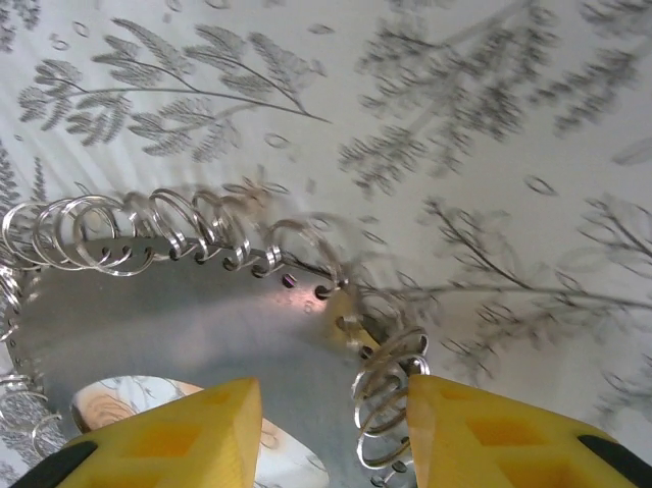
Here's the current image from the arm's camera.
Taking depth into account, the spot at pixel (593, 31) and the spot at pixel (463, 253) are 0.05 m apart.
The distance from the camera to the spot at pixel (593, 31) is 0.07 m.
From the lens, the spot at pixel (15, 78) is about 0.13 m away.
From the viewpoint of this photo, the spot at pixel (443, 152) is 0.09 m away.
